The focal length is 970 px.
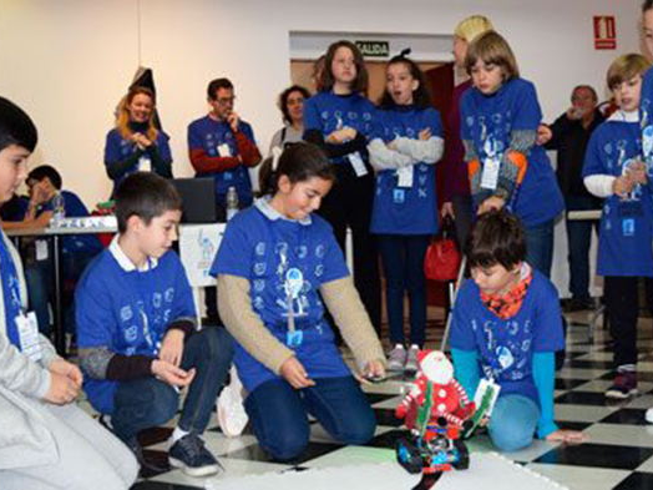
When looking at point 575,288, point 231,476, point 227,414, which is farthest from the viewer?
point 575,288

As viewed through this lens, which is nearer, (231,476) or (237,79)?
(231,476)

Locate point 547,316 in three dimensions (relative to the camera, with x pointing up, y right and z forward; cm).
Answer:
(-20, 63, 276)

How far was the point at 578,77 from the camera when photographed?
25.3ft

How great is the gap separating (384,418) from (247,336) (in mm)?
695

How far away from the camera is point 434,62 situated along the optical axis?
7.63 m

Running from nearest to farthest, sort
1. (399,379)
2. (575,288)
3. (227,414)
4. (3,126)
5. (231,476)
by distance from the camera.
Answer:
(3,126) → (231,476) → (227,414) → (399,379) → (575,288)

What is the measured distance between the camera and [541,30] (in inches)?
302

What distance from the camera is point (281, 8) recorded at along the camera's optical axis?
707cm

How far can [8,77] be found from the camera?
6.59m

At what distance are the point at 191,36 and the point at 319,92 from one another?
2591mm

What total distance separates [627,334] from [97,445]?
2052 millimetres

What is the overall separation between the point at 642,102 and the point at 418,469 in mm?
1450

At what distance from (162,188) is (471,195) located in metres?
1.68

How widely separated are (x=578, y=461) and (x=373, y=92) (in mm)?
6924

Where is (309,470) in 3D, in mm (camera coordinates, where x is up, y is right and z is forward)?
(-577, -43, 2485)

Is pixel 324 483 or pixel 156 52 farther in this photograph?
pixel 156 52

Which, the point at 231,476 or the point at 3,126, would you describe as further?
the point at 231,476

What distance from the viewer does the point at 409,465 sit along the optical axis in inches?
90.1

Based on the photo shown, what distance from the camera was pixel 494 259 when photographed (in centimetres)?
267

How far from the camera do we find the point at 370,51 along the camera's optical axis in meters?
7.32

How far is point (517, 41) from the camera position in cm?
761

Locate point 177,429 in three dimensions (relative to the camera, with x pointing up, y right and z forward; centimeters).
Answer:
(-51, -41, 268)
